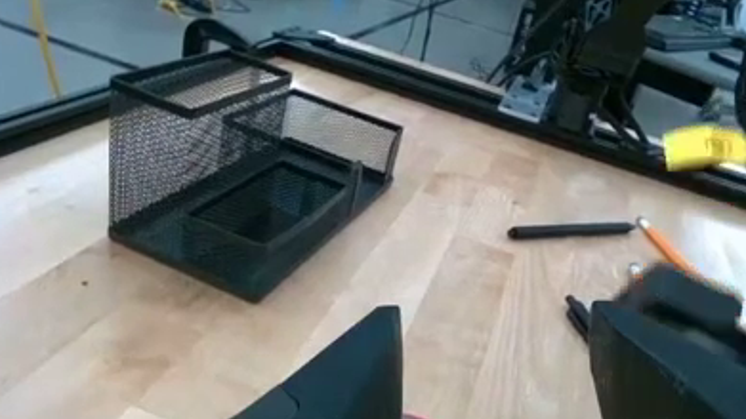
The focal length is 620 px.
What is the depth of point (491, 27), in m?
3.668
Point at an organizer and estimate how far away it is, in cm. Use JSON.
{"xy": [248, 162], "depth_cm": 39.2}
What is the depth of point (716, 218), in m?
0.616
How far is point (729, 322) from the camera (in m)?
0.214
